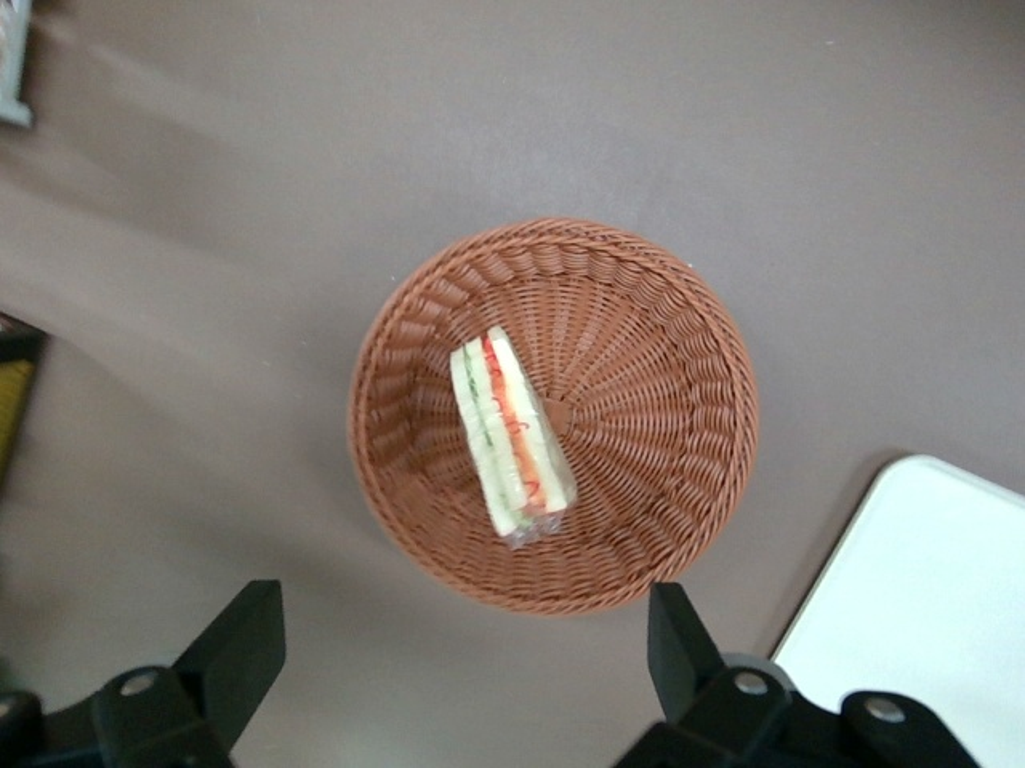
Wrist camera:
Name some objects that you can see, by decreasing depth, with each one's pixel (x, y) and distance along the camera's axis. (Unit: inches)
white tray: [921, 597], 20.3 in
black and yellow box: [21, 344], 18.8 in
brown wicker basket: [646, 380], 18.7 in
wrapped sandwich: [527, 482], 15.4 in

